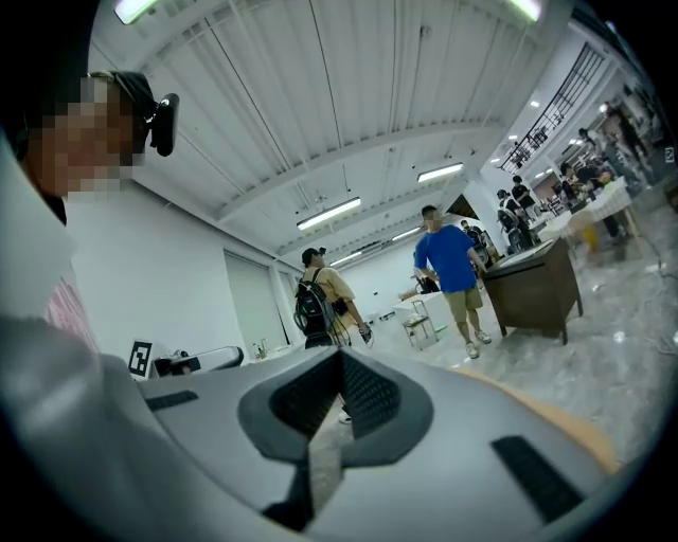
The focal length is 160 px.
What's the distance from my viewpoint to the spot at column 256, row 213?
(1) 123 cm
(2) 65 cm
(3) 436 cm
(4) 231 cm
4
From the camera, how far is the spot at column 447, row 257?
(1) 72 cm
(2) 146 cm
2
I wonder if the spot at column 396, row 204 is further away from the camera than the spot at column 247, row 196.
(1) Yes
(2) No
1
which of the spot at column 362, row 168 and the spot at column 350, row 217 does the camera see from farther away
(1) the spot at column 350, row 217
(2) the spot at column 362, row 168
1
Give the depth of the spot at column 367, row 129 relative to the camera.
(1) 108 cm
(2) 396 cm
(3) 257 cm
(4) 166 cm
4
